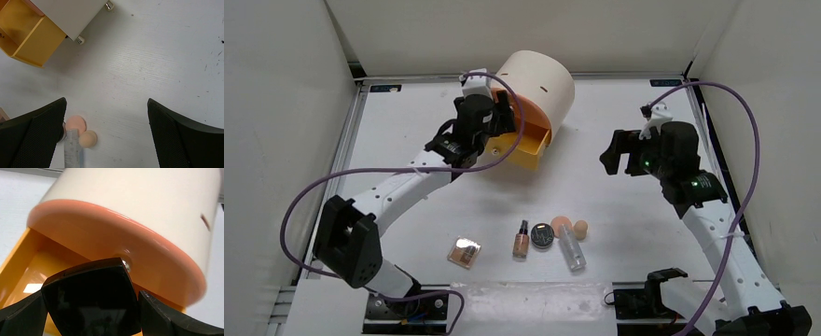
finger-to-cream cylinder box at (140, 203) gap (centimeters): 9
